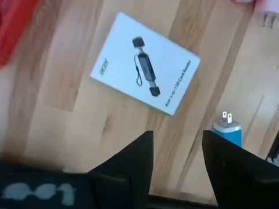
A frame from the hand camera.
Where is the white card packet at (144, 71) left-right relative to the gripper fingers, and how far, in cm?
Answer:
Left 3.3 cm
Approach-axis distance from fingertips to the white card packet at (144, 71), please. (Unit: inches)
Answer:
5.6 in
